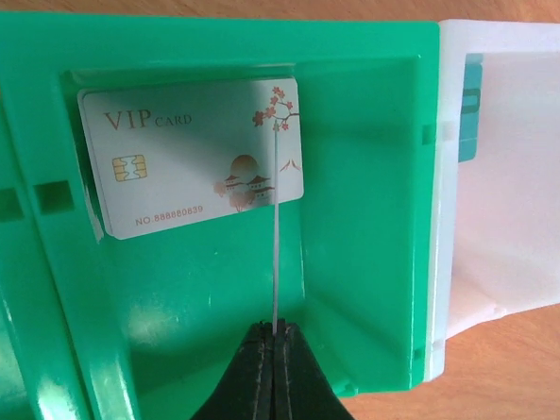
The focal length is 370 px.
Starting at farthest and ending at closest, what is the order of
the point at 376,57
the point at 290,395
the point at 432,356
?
the point at 432,356, the point at 376,57, the point at 290,395

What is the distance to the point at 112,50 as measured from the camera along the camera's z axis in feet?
0.25

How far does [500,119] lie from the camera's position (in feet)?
0.71

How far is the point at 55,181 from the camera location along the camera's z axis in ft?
0.25

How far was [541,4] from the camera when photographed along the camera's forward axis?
261 mm

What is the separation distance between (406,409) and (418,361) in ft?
0.59

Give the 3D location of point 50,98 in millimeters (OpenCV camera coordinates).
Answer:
(-46, -22, 72)

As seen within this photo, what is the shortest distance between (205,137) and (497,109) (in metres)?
0.17

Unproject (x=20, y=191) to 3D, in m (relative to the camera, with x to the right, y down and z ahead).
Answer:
(-0.053, -0.004, 0.073)

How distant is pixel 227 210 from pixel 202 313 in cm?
6.1

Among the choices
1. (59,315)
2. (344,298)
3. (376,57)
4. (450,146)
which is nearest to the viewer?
(59,315)

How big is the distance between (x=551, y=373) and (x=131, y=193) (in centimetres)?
49.7

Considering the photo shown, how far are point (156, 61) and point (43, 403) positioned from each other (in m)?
0.08

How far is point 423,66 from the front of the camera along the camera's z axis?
0.387ft

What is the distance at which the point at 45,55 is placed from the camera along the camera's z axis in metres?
0.07

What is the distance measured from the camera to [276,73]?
15.3 centimetres

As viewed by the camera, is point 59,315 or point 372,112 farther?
point 372,112

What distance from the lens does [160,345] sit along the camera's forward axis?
0.18 metres

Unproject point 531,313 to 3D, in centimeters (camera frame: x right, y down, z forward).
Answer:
(24.6, 10.2, 36.4)

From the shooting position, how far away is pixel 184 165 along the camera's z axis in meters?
0.14

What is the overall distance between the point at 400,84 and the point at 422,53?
0.01 m

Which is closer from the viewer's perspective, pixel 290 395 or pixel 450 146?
pixel 290 395

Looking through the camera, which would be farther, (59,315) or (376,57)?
(376,57)
